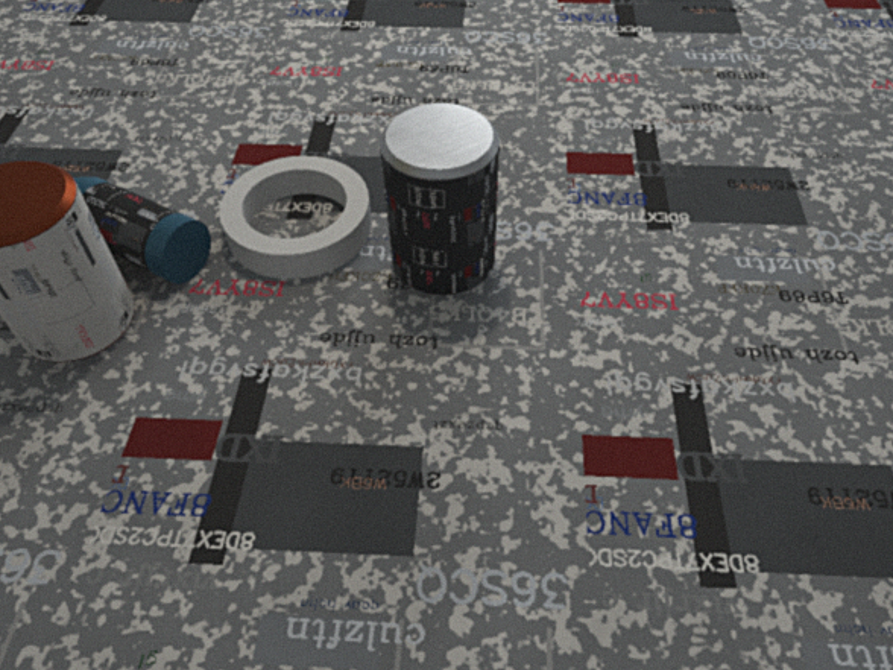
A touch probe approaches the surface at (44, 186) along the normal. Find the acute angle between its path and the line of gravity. 0°
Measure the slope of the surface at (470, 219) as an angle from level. 90°
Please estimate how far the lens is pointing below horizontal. 51°
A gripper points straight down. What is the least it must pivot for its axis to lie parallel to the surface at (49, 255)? 0°
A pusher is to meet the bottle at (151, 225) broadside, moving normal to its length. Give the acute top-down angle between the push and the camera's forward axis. 30°
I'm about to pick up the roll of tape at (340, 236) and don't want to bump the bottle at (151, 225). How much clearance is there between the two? 10 mm
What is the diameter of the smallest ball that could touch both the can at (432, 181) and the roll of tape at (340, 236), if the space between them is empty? 24 mm
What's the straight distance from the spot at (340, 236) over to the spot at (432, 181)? 112 mm
